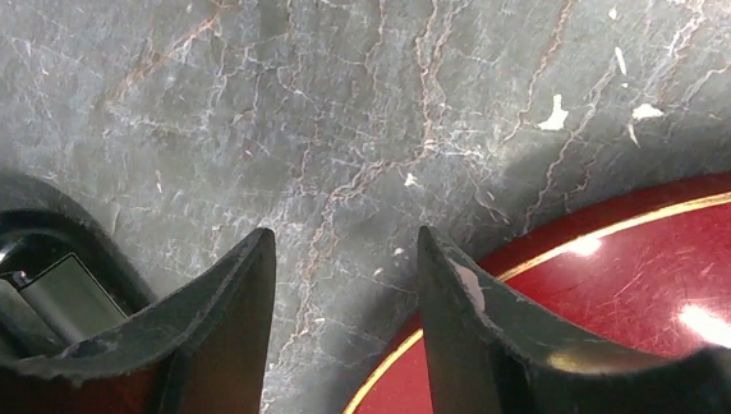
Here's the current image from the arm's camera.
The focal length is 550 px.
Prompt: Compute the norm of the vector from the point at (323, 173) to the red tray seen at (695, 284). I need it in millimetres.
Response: Estimated: 122 millimetres.

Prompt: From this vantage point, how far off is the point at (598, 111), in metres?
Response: The depth is 0.158 metres.

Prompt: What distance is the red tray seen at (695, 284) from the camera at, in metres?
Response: I'd say 0.177 metres.

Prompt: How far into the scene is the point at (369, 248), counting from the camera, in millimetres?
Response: The camera is 185 millimetres from the point at (369, 248).

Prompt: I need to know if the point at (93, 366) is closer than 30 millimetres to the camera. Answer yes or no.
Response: no

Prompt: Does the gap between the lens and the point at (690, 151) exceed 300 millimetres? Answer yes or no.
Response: no

